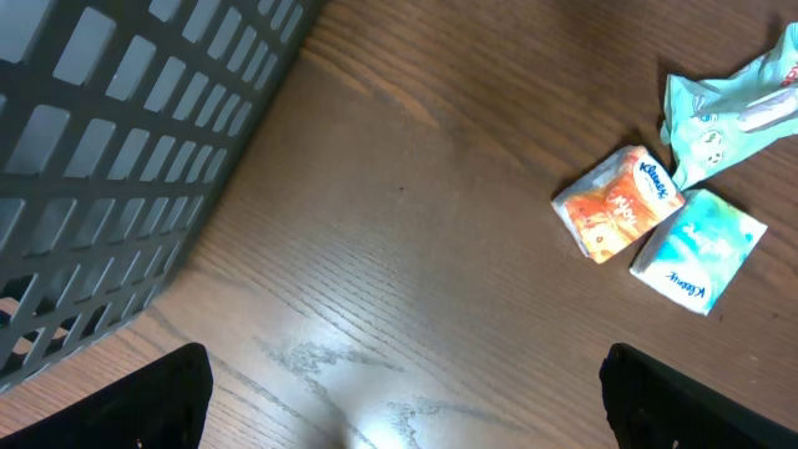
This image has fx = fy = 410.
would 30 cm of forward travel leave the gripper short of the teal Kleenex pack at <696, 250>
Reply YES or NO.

NO.

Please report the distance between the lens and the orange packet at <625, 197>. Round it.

27 cm.

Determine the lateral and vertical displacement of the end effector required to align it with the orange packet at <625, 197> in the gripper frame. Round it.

15 cm to the right, then 3 cm down.

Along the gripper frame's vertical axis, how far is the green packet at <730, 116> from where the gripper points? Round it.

2 cm up.

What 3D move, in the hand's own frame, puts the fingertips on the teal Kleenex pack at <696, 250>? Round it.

20 cm to the right, then 6 cm down, then 17 cm forward.

